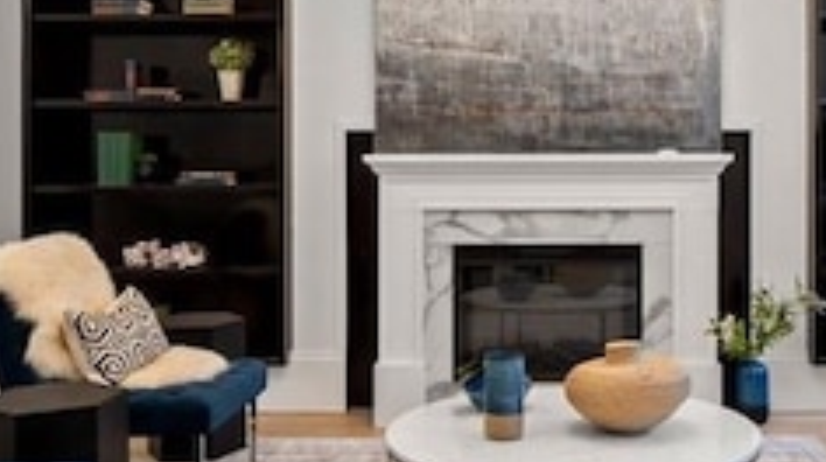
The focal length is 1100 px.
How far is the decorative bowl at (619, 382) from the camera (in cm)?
288.9
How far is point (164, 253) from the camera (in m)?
4.78
